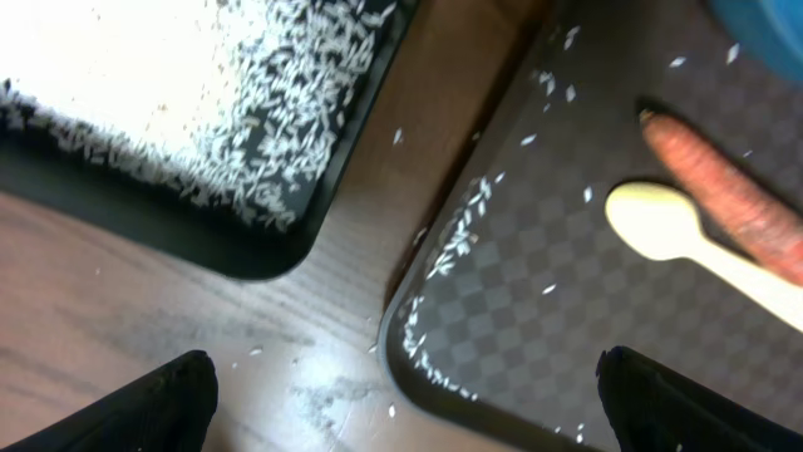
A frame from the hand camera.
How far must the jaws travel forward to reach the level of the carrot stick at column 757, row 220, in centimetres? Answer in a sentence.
The forward offset of the carrot stick at column 757, row 220 from the gripper's fingertips along the gripper's axis is 10.0 centimetres.
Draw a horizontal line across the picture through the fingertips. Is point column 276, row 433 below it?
Yes.
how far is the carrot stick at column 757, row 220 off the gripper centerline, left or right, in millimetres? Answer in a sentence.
Measured sideways from the fingers, the position of the carrot stick at column 757, row 220 is 165 millimetres to the right.
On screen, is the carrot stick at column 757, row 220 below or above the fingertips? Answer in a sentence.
In the image, the carrot stick at column 757, row 220 is above the fingertips.
